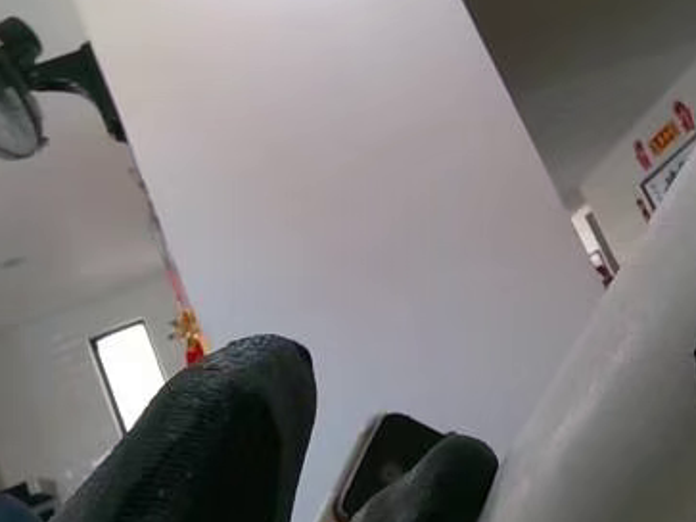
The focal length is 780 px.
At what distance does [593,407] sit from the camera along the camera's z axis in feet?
0.361

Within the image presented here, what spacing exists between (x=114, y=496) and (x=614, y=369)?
70 millimetres

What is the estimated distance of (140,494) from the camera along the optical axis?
65 millimetres

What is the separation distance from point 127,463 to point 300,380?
0.032 meters

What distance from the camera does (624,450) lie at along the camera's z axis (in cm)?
10.7

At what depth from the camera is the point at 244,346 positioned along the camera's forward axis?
9.6 cm

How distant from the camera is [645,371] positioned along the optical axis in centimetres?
10.2

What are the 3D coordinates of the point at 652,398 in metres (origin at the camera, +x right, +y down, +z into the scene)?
(0.042, 0.019, 0.102)

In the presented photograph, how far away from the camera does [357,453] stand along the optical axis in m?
0.238

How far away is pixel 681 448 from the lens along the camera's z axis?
4.05 inches

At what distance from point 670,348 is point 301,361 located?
0.049 metres

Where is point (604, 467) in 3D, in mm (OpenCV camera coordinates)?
(38, 31, 110)

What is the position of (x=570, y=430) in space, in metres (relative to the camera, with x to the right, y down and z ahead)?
(0.034, 0.026, 0.115)

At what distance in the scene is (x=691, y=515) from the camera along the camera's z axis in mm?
113

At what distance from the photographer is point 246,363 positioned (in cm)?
8.8
